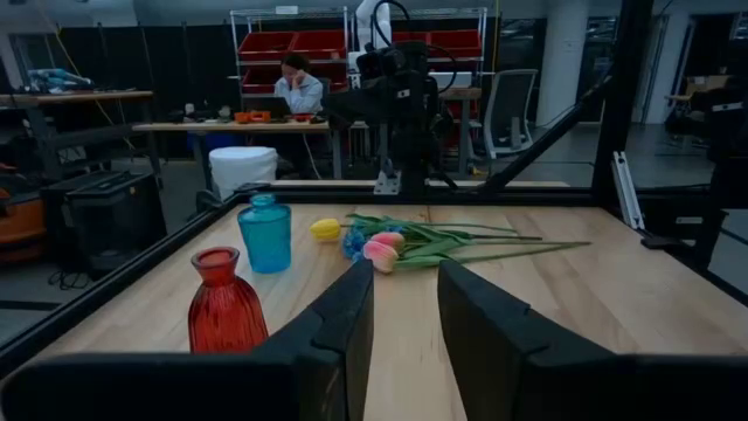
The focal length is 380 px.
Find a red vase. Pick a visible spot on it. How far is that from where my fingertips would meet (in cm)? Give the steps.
Where the fingertips would meet: at (411, 280), depth ≈ 11.0 cm
Red vase: at (227, 321), depth ≈ 30.7 cm
Forward = object depth - fingertip depth = 30.7 - 11.0 = 19.7 cm
Right of the fingertips ≈ -13.1 cm
Down from the fingertips ≈ 6.8 cm
Straight-line distance = √(forward² + right² + down²) = √(19.7² + (-13.1)² + 6.8²) = 24.6 cm
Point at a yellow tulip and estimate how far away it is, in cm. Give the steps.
Pixel: (325, 228)
Edge pixels: (310, 229), (340, 229)
Span in the image = 340 - 310 = 30 px
True span ≈ 4.7 cm
Depth = focal length · true span / span in the image = 380 · 4.7 / 30 = 59.5 cm
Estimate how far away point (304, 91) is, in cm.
305.2
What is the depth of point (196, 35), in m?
3.828
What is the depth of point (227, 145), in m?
3.033
